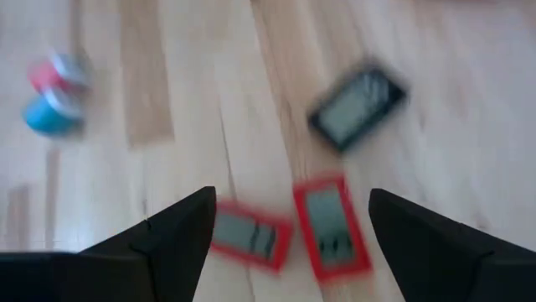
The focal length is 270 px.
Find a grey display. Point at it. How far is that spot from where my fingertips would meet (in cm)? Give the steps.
Where the fingertips would meet: pixel (294, 199), depth ≈ 10.9 cm
Grey display: pixel (324, 206), depth ≈ 17.2 cm
Ahead = object depth − fingertip depth = 17.2 − 10.9 = 6.3 cm
Right of the fingertips ≈ 2.5 cm
Down from the fingertips ≈ 1.6 cm
Straight-line distance = √(ahead² + right² + down²) = √(6.3² + 2.5² + 1.6²) = 7.0 cm
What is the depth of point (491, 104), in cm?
17.3
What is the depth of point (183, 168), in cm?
21.6
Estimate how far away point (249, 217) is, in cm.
18.3
